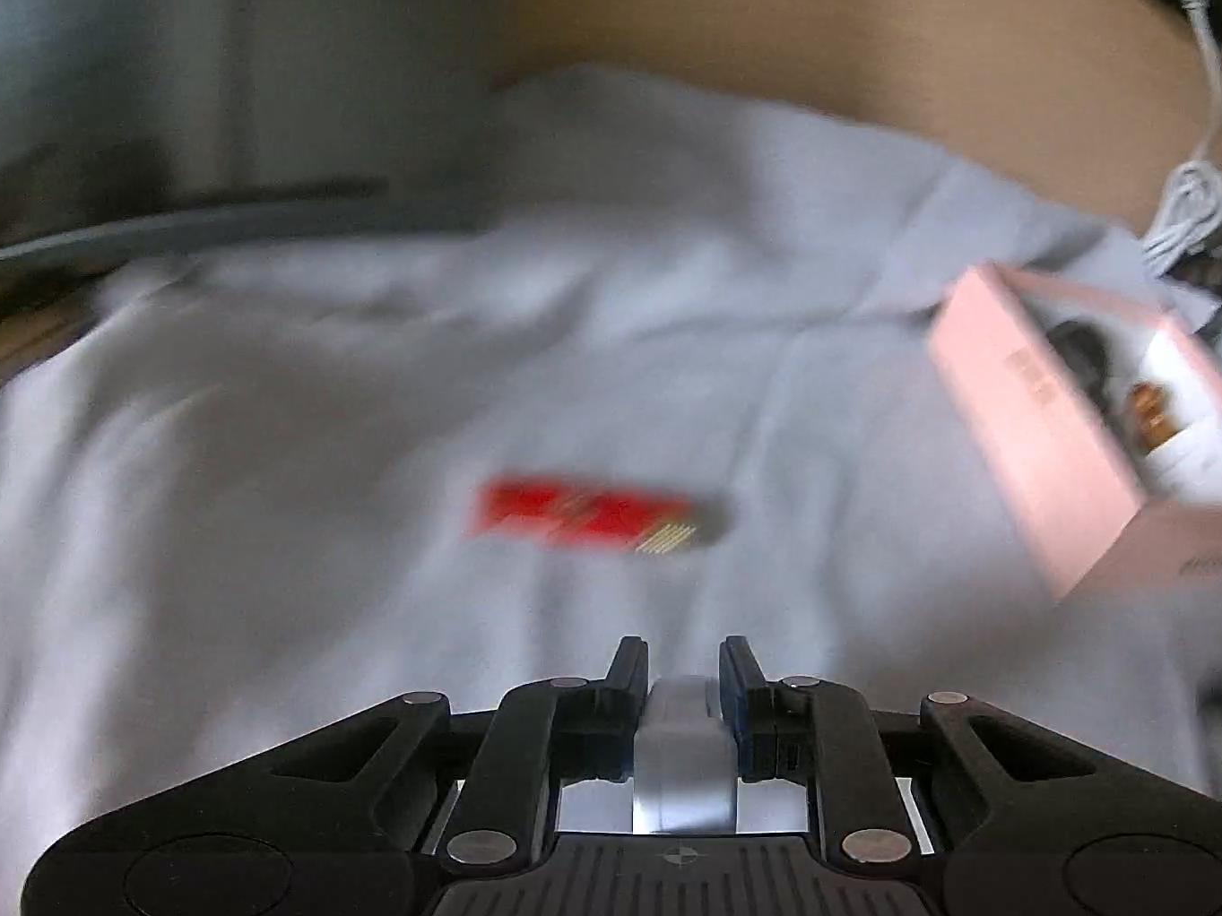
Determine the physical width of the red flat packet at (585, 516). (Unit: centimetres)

2.5 centimetres

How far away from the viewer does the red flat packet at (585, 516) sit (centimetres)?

25.5 centimetres

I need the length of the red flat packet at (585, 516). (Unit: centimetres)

9.2 centimetres

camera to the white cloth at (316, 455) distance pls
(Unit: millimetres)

244 millimetres

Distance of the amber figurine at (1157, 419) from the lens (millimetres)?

361 millimetres

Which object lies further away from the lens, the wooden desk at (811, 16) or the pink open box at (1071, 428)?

the wooden desk

